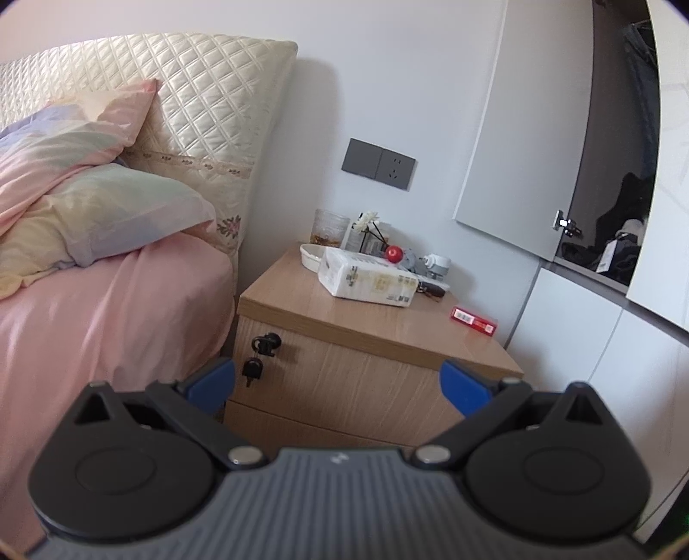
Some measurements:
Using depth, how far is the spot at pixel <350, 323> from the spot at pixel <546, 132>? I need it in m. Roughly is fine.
The straight-line distance between the spot at pixel <350, 323> and the spot at pixel <546, 132> is 0.80 metres.
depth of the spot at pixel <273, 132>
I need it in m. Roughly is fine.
As far as I can tell, the spot at pixel <273, 132> is 0.71 metres from the camera.
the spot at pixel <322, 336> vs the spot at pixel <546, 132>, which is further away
Of the spot at pixel <322, 336> and the spot at pixel <546, 132>, the one farther from the camera is the spot at pixel <546, 132>.
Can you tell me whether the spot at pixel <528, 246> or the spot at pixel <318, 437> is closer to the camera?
Between the spot at pixel <528, 246> and the spot at pixel <318, 437>, the one closer to the camera is the spot at pixel <318, 437>.
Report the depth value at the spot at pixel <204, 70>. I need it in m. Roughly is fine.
The z-distance from the camera to the spot at pixel <204, 70> is 0.54 metres.
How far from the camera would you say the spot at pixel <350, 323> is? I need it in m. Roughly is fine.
The spot at pixel <350, 323> has a depth from the camera of 0.39 metres.
